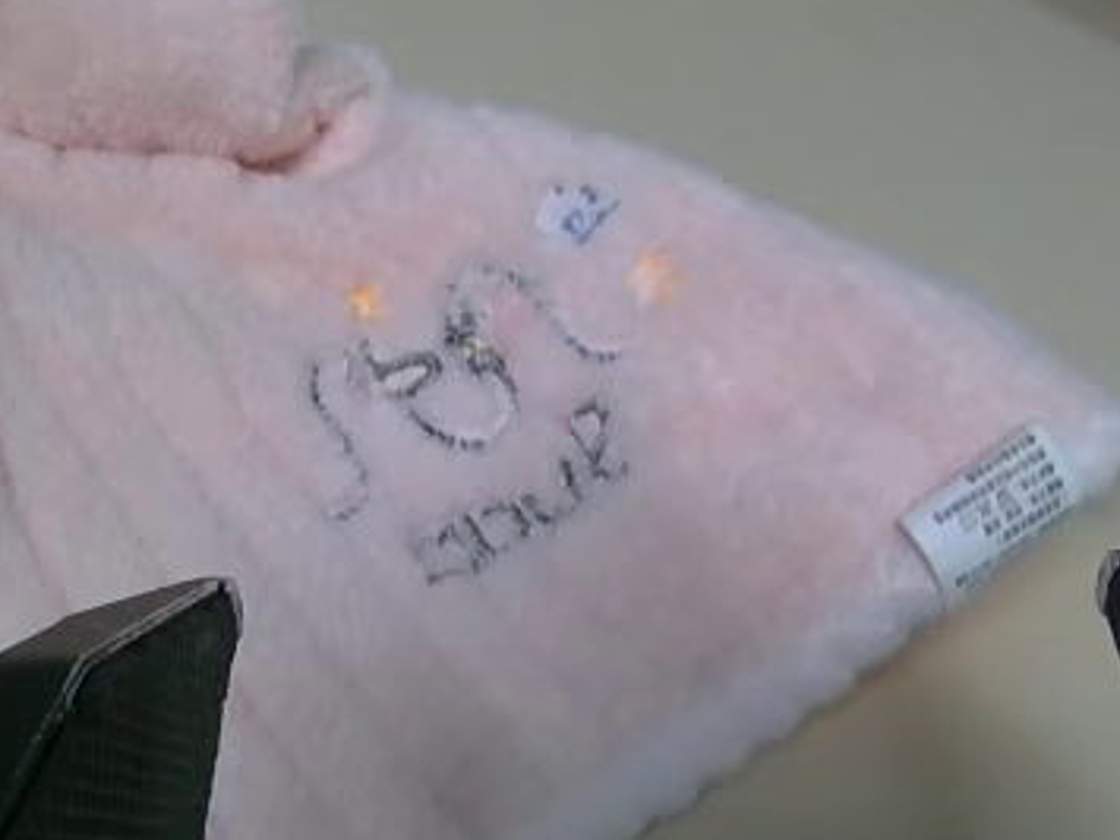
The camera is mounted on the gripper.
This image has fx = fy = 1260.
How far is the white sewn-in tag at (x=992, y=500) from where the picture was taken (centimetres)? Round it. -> 19cm
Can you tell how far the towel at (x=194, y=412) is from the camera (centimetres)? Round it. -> 19cm
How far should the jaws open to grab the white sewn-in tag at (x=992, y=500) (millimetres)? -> 14mm
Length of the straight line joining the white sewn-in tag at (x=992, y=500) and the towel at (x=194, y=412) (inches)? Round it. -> 5in
